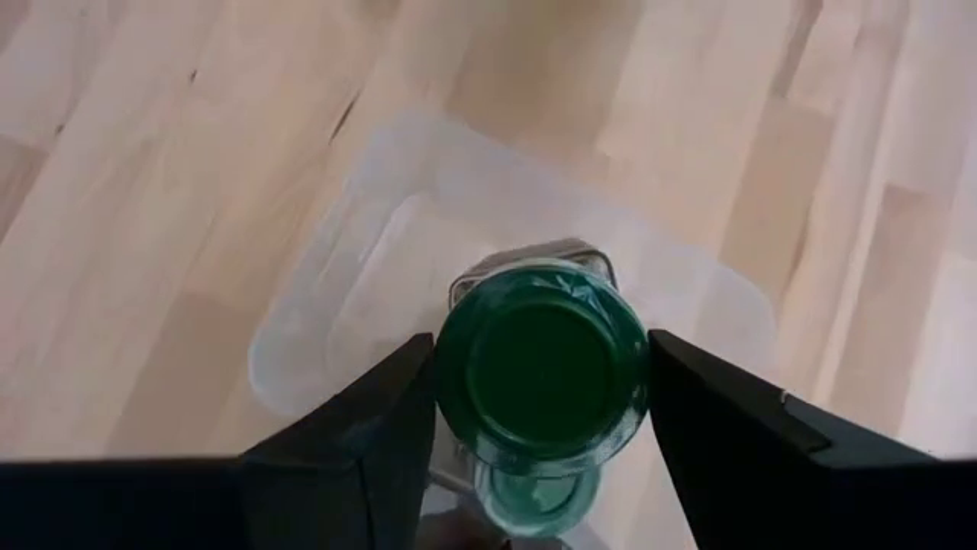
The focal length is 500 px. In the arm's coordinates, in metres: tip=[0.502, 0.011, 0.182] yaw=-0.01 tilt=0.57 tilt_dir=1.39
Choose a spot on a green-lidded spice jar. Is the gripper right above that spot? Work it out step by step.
Green-lidded spice jar: pixel (541, 350)
Going straight down, the gripper lands at: (537, 359)
Offset right in the picture ≈ -0.002 m
Offset up in the picture ≈ 0.001 m
Picture right, in the arm's axes = (cos(yaw), sin(yaw)) = (cos(-0.01), sin(-0.01)) = (1.000, -0.010)
Picture up, in the arm's axes = (-sin(yaw), cos(yaw)) = (0.010, 1.000)
Move = offset right * picture right + offset up * picture up = -0.002 * (1.000, -0.010) + 0.001 * (0.010, 1.000) = (-0.002, 0.001) m
New position = tip + move = (0.502, 0.011) + (-0.002, 0.001) = (0.500, 0.012) m
Distance to move = sqrt((-0.002)^2 + 0.001^2) = 0.002 m
Lined up (within 0.02 m)? 0.002 < 0.02, so yes
